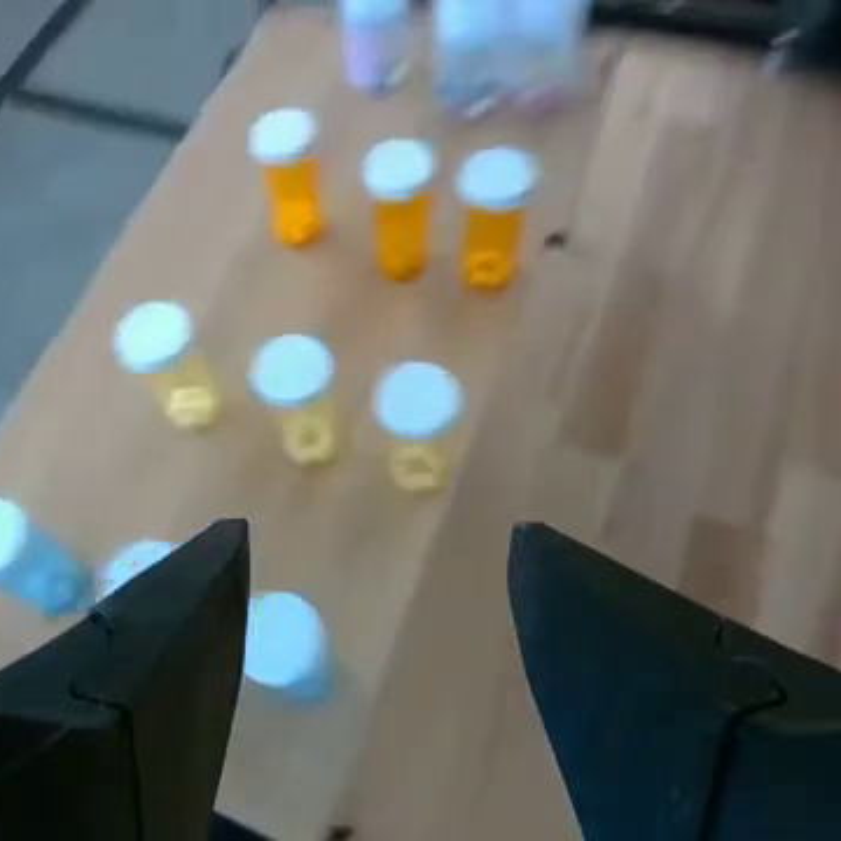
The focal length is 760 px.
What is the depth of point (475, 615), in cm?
41.6
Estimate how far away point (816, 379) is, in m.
0.453
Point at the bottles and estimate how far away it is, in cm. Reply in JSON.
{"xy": [400, 209], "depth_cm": 30.0}
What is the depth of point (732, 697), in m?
0.061
